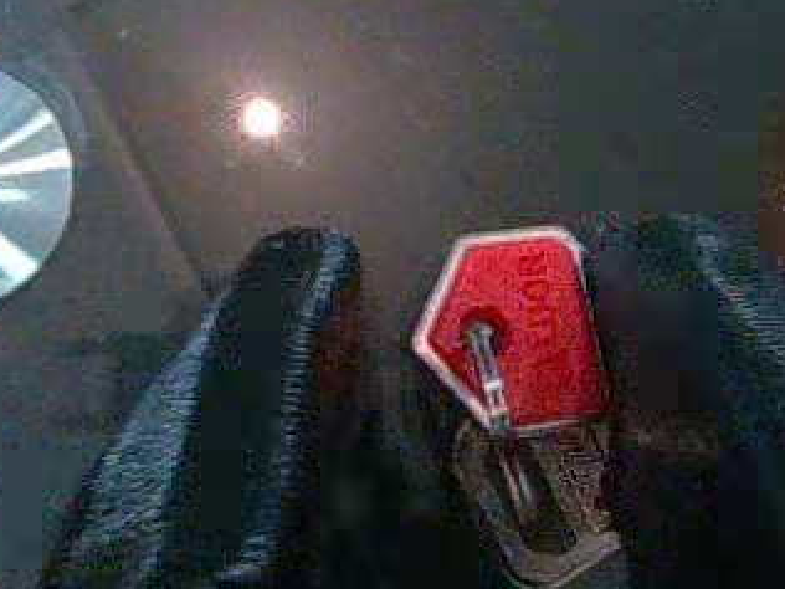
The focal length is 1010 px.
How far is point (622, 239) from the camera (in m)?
0.09
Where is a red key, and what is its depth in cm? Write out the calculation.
Position in the image: (512, 289)
Edge pixels: (485, 235), (523, 433)
Span in the image = sqrt((523 - 485)**2 + (433 - 235)**2) = 202 px
Real span ~ 1.9 cm
Depth = focal length * real span / span in the image = 1010 * 1.9 / 202 = 9.5 cm
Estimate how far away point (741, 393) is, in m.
0.07
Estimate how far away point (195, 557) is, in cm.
6.0
